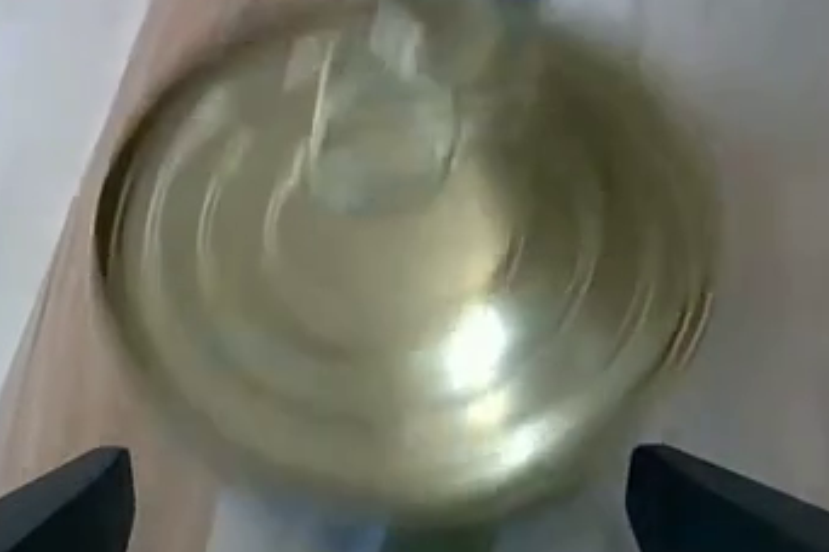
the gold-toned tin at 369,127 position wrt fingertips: Left: 0.3 cm; up: 4.7 cm; forward: 1.1 cm
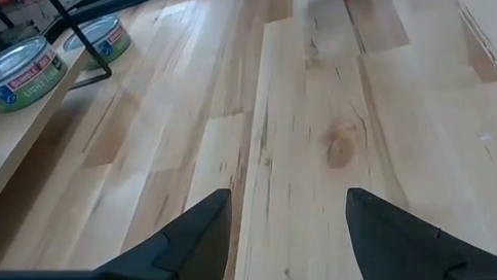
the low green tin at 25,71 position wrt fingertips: Left: 23.9 cm; up: 1.6 cm; forward: 22.5 cm
